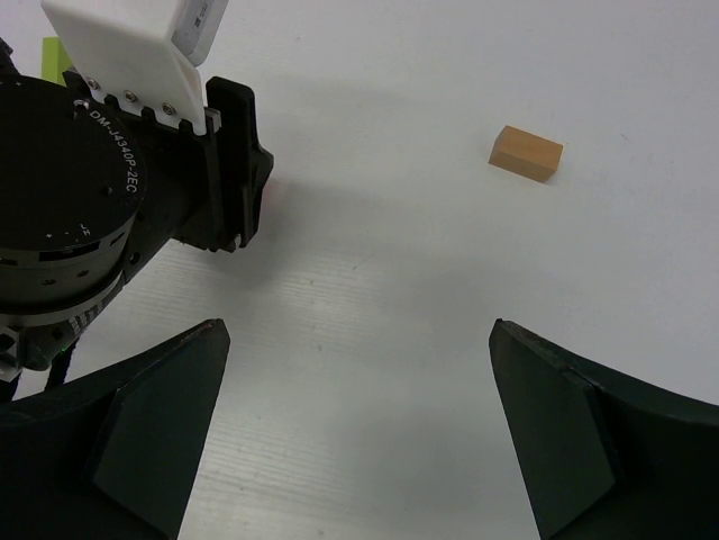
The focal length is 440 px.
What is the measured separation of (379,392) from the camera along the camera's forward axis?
0.33m

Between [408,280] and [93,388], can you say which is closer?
[93,388]

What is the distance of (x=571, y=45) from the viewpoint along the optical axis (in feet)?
1.31

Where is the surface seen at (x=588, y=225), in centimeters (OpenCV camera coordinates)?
(19.4, -3.6, 36.7)

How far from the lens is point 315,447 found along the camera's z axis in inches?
12.75

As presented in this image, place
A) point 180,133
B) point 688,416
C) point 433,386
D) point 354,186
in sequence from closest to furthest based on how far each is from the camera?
1. point 688,416
2. point 180,133
3. point 433,386
4. point 354,186

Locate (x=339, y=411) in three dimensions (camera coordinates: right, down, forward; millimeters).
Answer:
(-12, 106, 330)

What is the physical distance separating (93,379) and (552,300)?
336 millimetres

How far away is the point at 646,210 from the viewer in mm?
372

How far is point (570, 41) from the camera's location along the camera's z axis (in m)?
0.40

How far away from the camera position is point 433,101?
383mm

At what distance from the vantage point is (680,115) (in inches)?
15.39

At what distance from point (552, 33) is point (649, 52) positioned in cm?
9.2

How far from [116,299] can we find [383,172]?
0.23 meters

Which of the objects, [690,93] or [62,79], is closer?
[62,79]

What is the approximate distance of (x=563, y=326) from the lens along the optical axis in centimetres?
34.9

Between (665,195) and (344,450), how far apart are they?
34.1cm

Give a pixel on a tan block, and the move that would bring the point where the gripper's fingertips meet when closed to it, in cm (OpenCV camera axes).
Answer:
(526, 153), offset (13.6, -11.2, 20.2)
